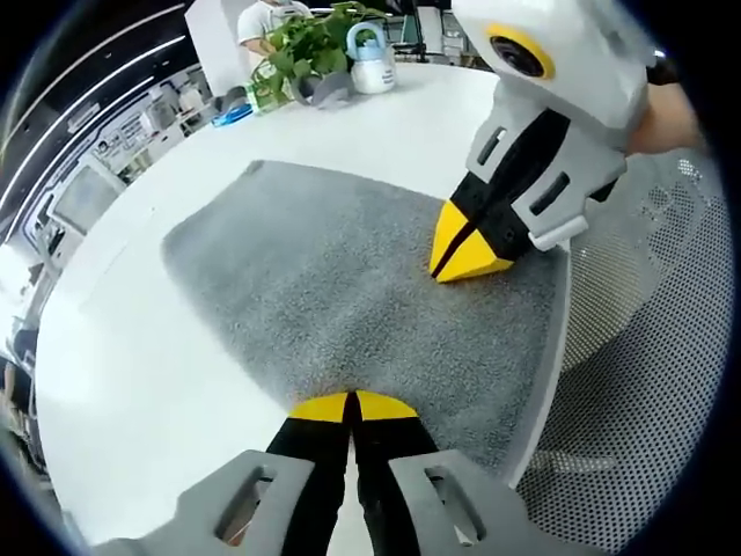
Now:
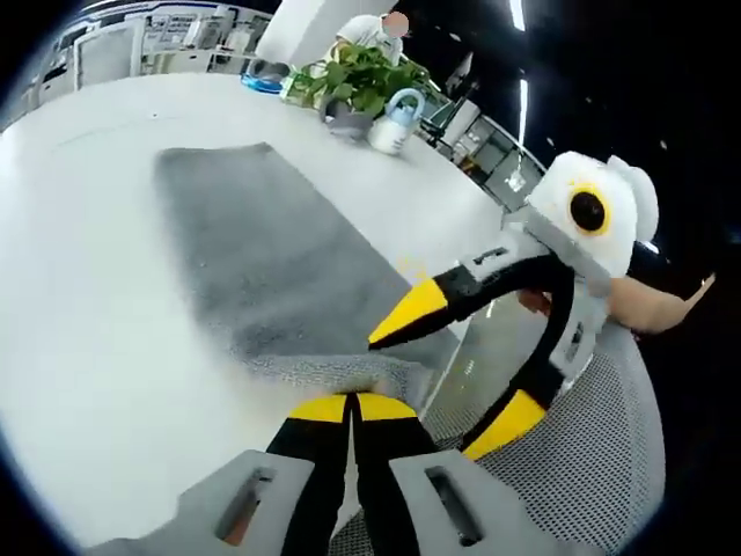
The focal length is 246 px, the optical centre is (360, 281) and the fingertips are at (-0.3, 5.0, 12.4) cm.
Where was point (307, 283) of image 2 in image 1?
[354, 277]
